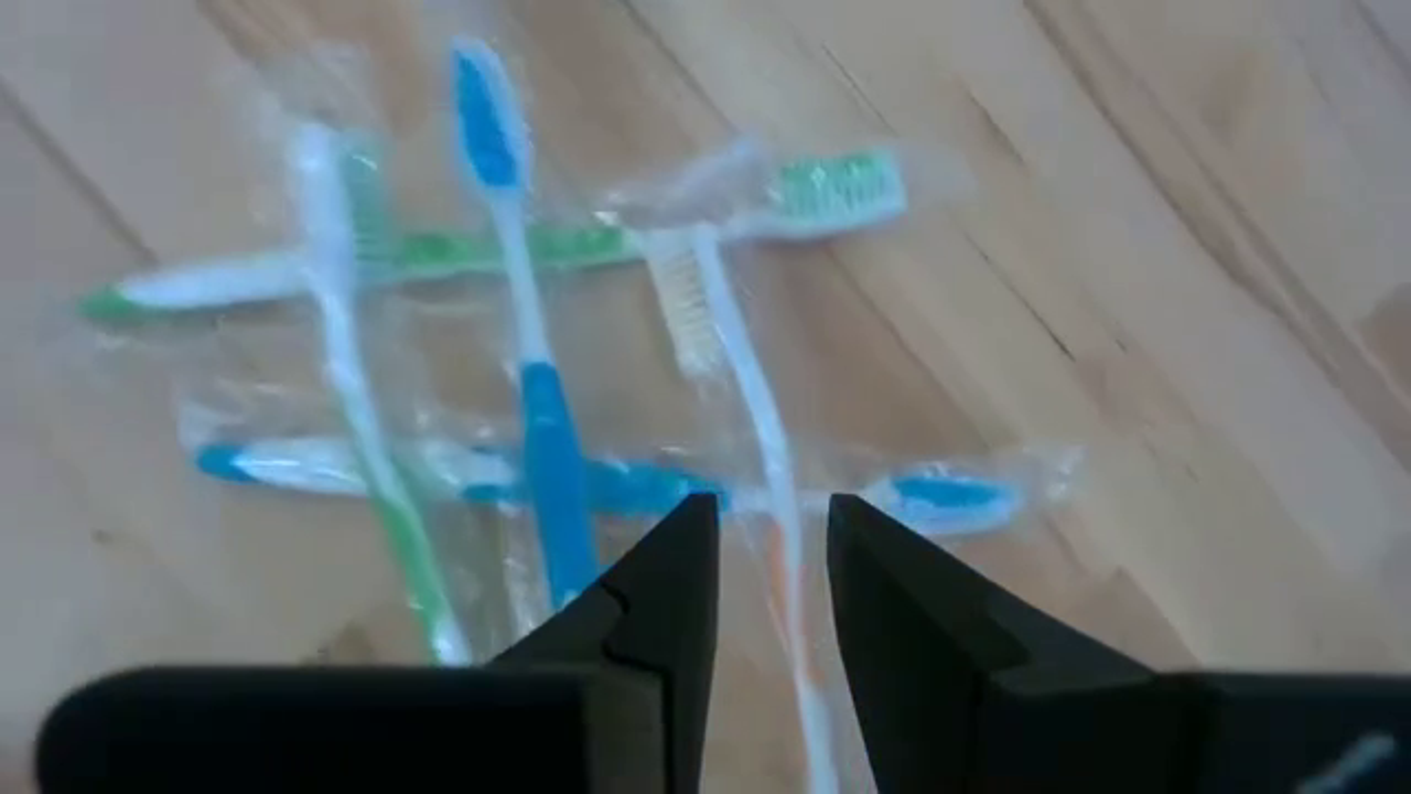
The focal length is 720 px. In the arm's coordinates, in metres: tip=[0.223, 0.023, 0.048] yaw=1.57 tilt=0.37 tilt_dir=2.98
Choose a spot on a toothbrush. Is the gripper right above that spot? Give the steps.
Toothbrush: at (497, 151)
Spot straight below the gripper: (735, 480)
Offset right in the picture ≈ -0.049 m
Offset up in the picture ≈ 0.068 m
Picture right, in the arm's axes = (cos(yaw), sin(yaw)) = (cos(1.57), sin(1.57)) = (0.001, 1.000)
Picture up, in the arm's axes = (-sin(yaw), cos(yaw)) = (-1.000, 0.001)
Move = offset right × picture right + offset up × picture up = -0.049 × (0.001, 1.000) + 0.068 × (-1.000, 0.001) = (-0.068, -0.049) m
New position = tip + move = (0.223, 0.023) + (-0.068, -0.049) = (0.155, -0.026) m
Length of the move = √((-0.068)² + (-0.049)²) = 0.084 m
Lined up (within 0.02 m)? 0.084 ≥ 0.02, so no
